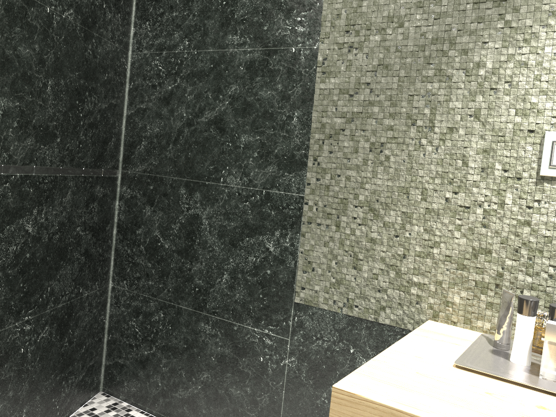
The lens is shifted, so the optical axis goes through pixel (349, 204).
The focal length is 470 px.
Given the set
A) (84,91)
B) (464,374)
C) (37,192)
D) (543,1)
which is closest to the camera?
(464,374)

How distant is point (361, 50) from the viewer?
1.66 metres

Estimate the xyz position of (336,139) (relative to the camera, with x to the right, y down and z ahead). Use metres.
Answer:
(-0.04, -0.23, 1.70)

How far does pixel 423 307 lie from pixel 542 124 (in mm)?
674

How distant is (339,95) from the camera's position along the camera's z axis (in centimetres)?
170

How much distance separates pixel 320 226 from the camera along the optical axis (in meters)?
1.74

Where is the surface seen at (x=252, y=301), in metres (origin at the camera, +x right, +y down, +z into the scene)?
(-0.38, 0.38, 1.88)

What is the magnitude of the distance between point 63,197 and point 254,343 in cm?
93

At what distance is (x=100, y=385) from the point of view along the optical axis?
2.29 meters

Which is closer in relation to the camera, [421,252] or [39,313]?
[421,252]

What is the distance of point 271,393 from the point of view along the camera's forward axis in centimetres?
183

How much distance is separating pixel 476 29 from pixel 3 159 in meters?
1.55

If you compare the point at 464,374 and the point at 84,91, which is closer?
the point at 464,374

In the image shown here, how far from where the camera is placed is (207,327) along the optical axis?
1.99 metres

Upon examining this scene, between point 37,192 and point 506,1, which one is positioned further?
point 37,192

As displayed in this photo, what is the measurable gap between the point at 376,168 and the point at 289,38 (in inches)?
24.4

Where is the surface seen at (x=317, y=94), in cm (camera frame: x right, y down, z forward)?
(-11, -40, 174)

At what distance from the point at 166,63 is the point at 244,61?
0.44 meters

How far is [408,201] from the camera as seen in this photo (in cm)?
158

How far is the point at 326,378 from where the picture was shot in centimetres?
172

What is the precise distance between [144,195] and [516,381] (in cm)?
176

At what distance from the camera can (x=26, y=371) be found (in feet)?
5.69

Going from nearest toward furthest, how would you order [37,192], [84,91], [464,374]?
[464,374] → [37,192] → [84,91]
